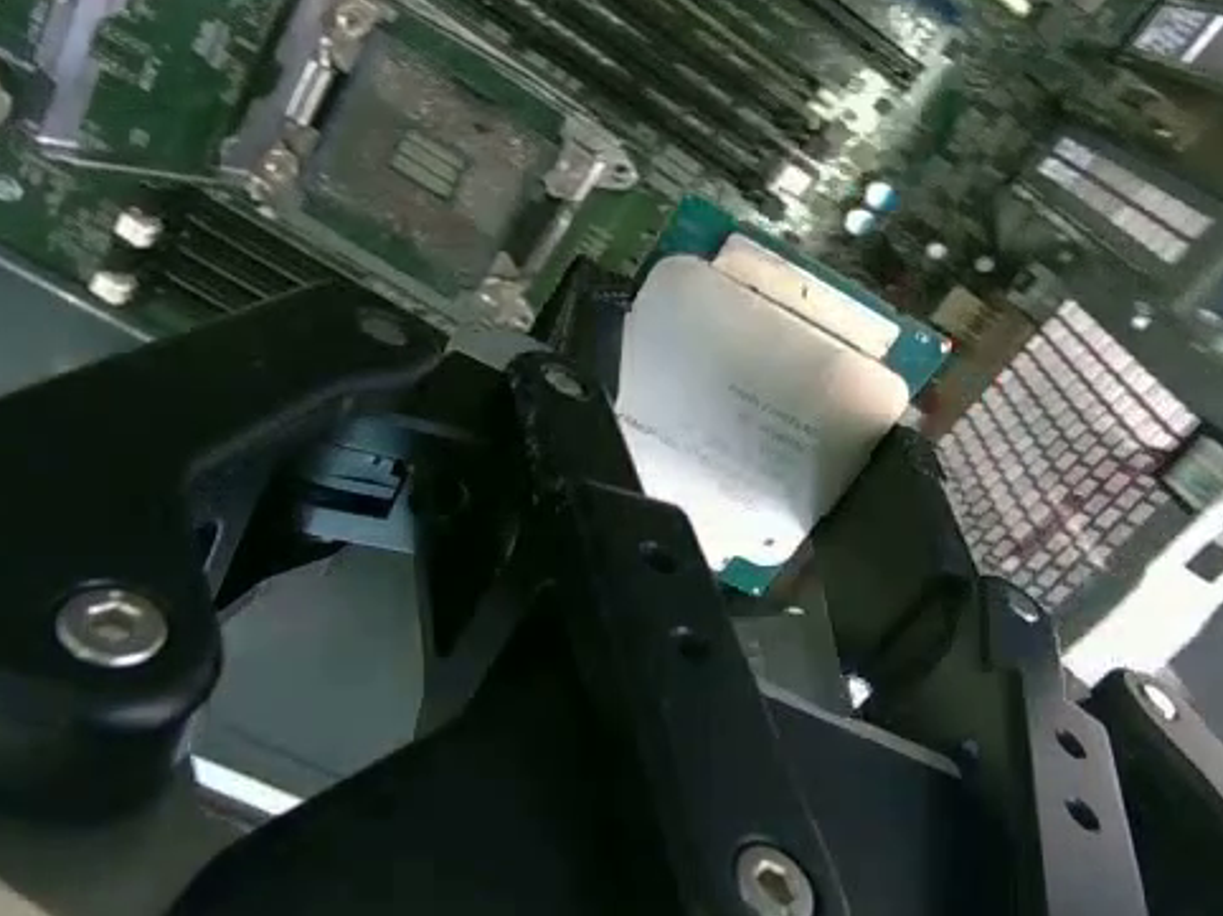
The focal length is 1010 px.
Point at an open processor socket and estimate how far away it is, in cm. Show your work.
Location: (412, 150)
Endpoints: (268, 65), (559, 240)
Size in pixels = √((559 − 268)² + (240 − 65)²) = 340 px
Actual size ≈ 9.3 cm
Depth = focal length × actual size / size in pixels = 1010 × 9.3 / 340 = 27.6 cm
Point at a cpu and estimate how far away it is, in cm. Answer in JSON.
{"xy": [754, 417], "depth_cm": 14.9}
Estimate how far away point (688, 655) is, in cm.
8.2
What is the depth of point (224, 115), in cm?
28.3
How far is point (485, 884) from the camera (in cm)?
6.4
